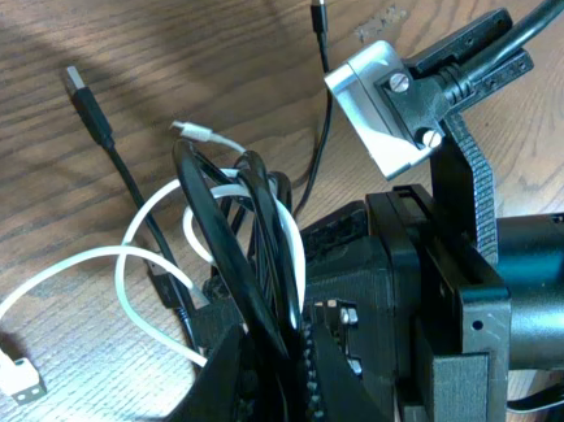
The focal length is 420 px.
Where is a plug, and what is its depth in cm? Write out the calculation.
Pixel: (17, 379)
Edge pixels: (10, 365), (26, 401)
Span in pixels = √((26 - 10)² + (401 - 365)²) = 39 px
Real span ≈ 1.9 cm
Distance from the camera = focal length · real span / span in pixels = 420 · 1.9 / 39 = 20.5 cm
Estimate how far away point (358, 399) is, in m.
0.06
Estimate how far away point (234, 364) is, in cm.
7.3
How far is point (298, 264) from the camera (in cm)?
9.6
